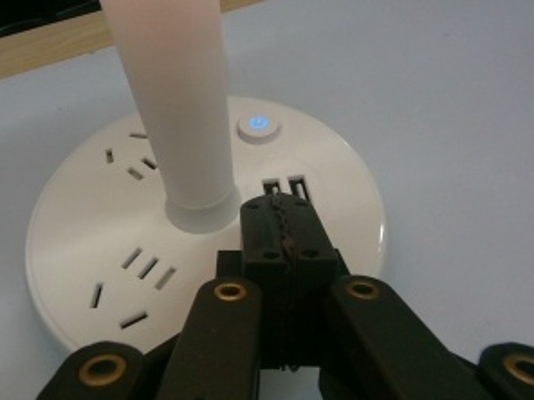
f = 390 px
For the button, the width is 0.015 m.
